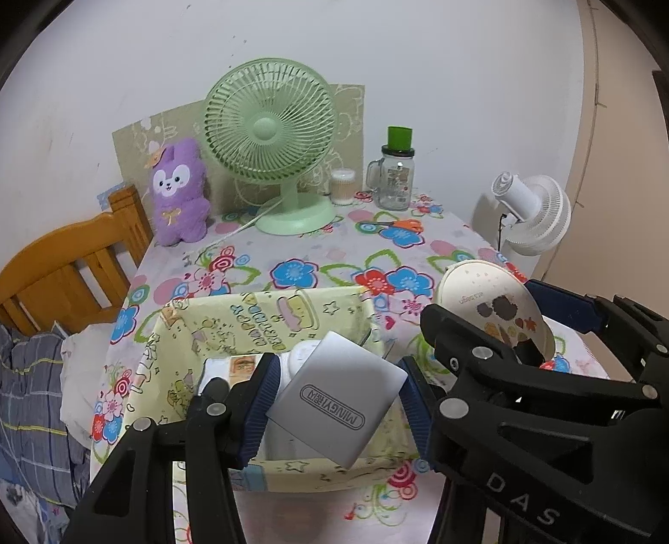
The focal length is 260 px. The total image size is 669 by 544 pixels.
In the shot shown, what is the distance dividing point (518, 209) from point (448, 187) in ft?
0.774

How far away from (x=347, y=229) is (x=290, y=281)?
0.575 ft

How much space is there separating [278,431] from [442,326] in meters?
0.191

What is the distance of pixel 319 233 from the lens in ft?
1.636

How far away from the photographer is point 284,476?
0.110 meters

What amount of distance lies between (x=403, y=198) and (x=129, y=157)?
645 mm

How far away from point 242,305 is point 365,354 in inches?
6.19

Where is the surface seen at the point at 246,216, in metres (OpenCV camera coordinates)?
(-0.201, -0.128, 0.572)

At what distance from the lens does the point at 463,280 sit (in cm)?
12.8

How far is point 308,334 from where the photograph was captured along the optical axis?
0.818 ft

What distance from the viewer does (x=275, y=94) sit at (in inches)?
12.04

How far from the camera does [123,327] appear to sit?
1.030ft

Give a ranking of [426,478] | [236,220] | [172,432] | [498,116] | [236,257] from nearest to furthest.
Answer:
[172,432] < [426,478] < [236,257] < [236,220] < [498,116]

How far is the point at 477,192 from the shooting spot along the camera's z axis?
31.08 inches

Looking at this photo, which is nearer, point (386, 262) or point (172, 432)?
point (172, 432)

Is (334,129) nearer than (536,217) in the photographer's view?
Yes

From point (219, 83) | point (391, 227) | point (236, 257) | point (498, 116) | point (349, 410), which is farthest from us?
point (498, 116)

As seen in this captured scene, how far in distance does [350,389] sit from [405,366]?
0.025 m

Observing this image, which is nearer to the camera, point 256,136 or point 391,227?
point 256,136

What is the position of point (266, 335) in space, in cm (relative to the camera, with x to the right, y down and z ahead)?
(-6.7, 6.1, 24.7)

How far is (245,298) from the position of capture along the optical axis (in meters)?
0.225

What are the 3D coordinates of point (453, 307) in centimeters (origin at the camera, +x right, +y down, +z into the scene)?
(5.8, 1.7, 11.7)

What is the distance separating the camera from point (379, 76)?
1.639 ft
